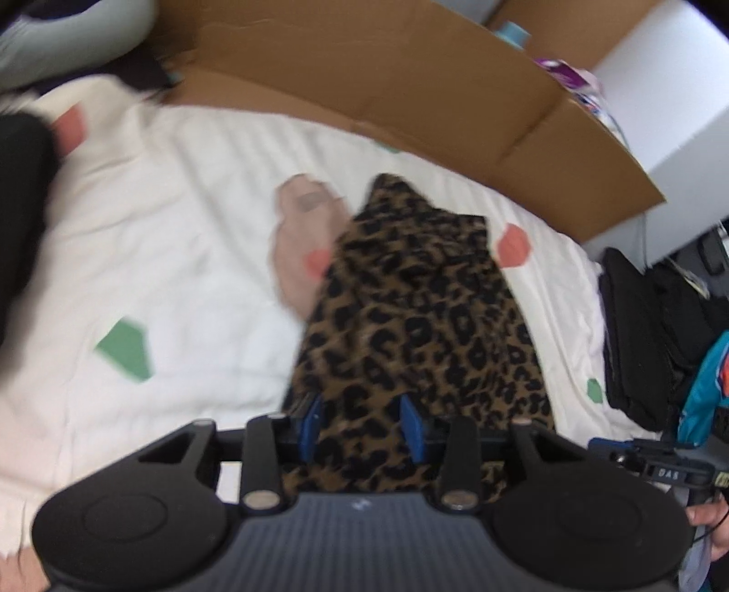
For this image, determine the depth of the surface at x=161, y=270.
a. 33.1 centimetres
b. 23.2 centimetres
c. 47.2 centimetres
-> b
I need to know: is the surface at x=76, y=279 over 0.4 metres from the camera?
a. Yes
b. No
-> b
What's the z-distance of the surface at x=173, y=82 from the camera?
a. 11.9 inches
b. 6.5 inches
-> a
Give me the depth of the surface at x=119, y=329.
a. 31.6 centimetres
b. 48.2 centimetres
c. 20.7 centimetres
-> c
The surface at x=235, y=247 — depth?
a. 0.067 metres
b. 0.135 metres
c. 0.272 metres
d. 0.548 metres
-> c
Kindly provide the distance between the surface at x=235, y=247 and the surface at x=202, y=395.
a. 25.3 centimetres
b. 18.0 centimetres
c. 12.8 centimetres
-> c
